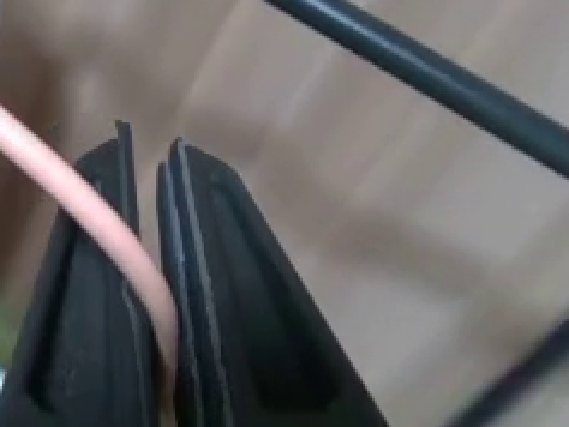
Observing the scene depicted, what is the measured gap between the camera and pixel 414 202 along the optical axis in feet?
2.528

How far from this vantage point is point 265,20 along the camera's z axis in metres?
0.706

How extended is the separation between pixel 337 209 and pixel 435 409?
0.264 meters

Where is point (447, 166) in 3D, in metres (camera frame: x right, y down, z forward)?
(0.140, -0.042, 0.747)

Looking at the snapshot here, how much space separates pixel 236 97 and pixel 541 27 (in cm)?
25.7

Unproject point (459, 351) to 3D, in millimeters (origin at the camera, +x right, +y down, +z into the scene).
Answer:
(169, 140, 846)

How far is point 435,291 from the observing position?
2.678 ft

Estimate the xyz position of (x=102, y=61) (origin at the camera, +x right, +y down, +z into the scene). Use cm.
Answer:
(-17.9, -15.1, 75.1)

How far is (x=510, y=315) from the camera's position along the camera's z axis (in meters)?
0.814

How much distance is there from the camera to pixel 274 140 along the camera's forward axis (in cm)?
76.3

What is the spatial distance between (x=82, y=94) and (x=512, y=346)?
494 mm

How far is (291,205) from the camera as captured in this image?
2.611ft

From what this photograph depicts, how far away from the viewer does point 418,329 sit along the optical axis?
84.3 cm

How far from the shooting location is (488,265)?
0.791 m

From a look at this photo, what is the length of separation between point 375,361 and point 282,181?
0.234 meters

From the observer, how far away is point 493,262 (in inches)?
31.09
